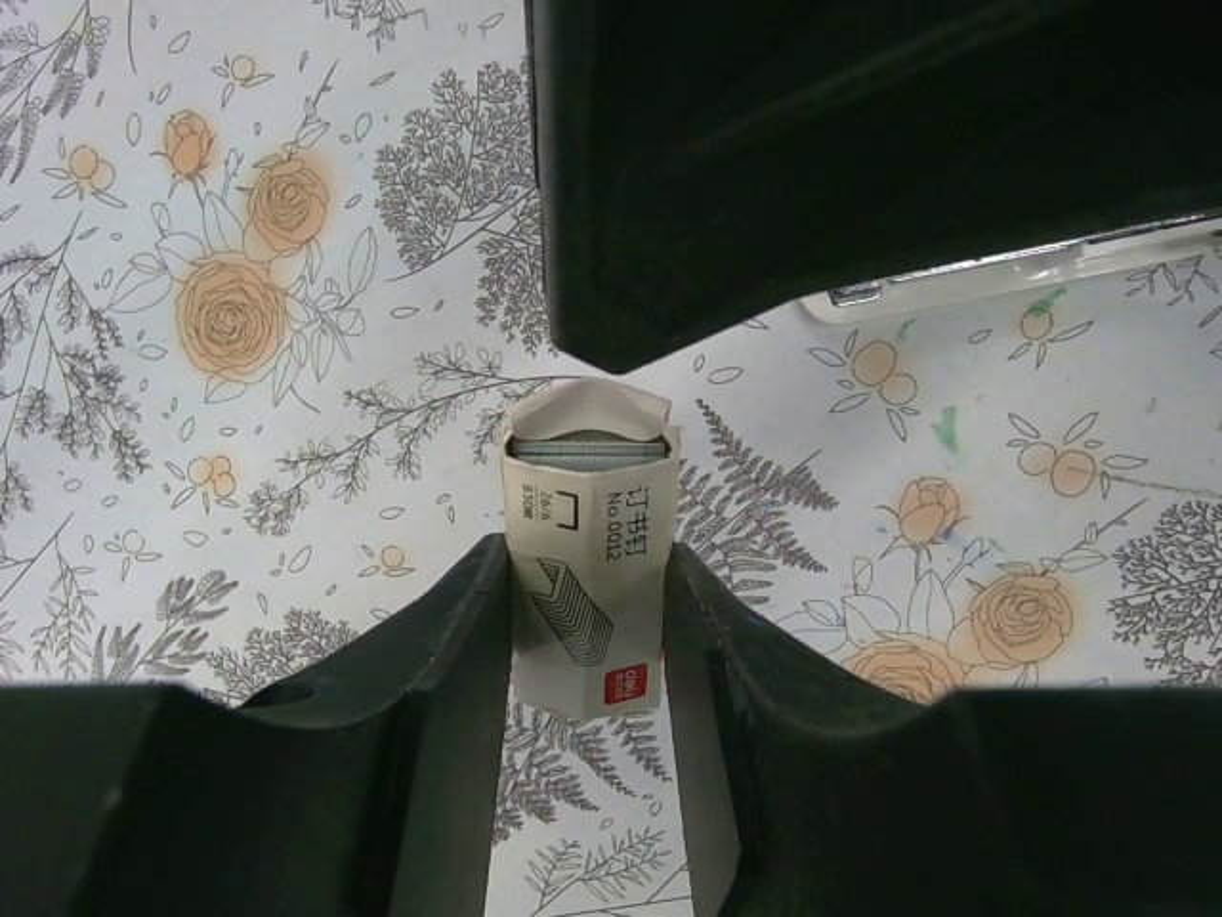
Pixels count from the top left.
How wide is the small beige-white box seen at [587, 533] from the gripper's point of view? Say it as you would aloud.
Three centimetres

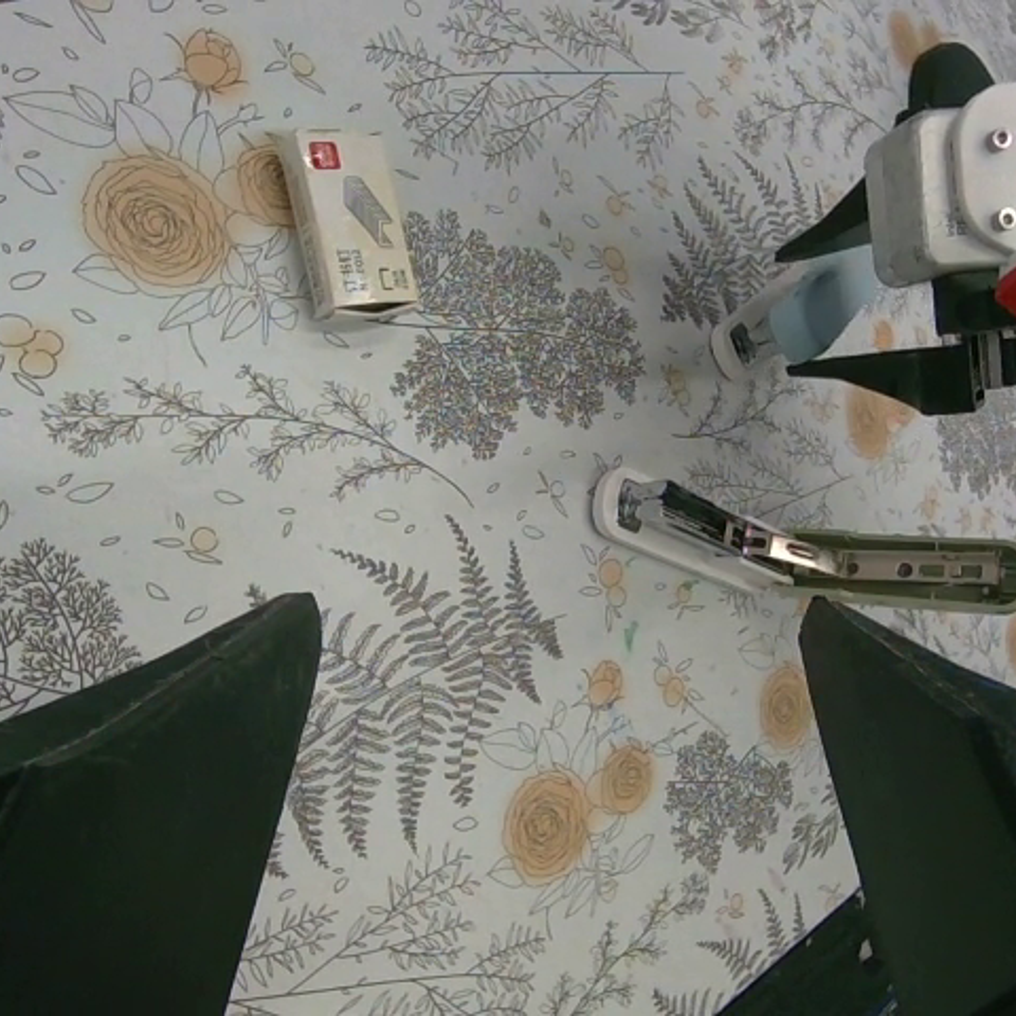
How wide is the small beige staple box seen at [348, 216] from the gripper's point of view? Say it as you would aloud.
Three centimetres

